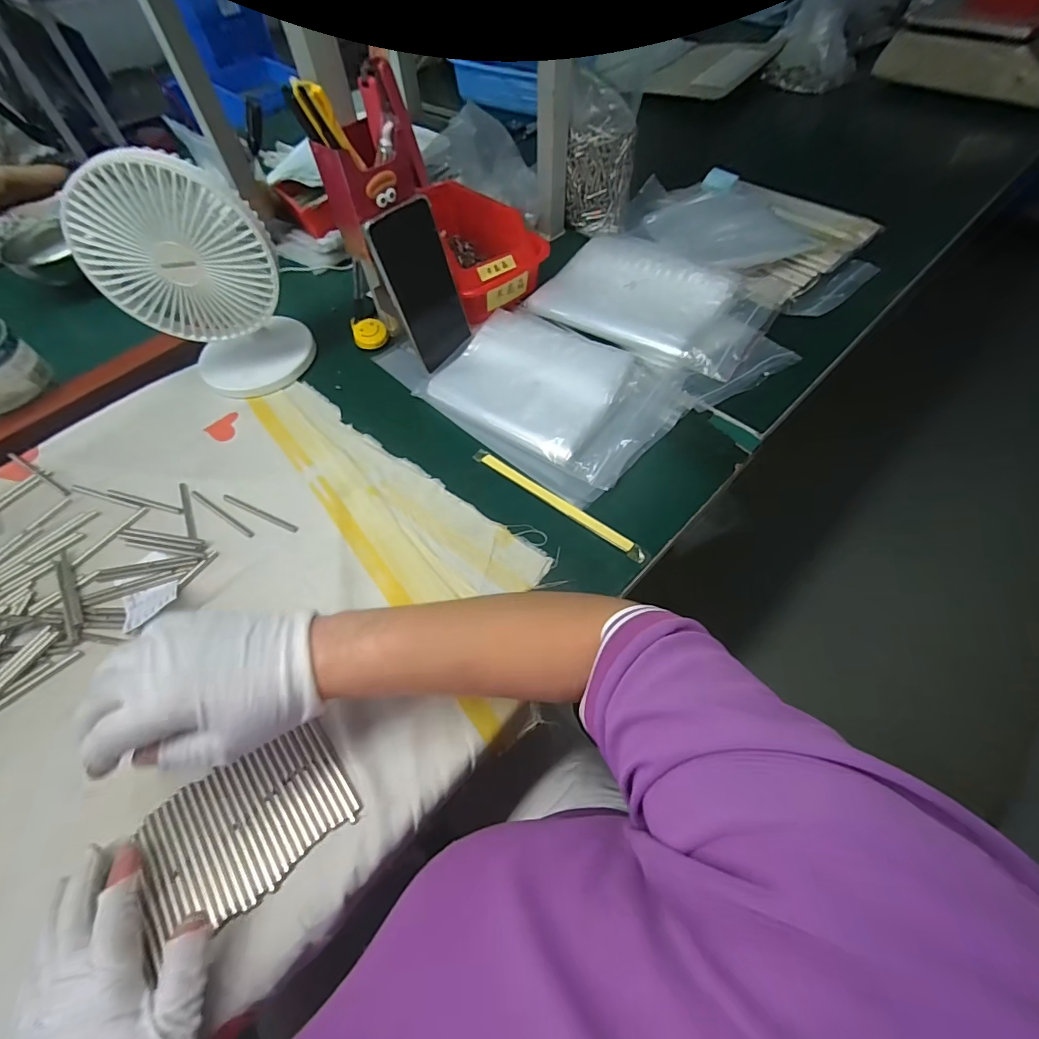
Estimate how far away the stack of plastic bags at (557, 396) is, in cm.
51.1
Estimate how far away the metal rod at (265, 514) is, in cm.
47.0
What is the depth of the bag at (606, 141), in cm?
63.9
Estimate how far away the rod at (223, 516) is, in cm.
47.4
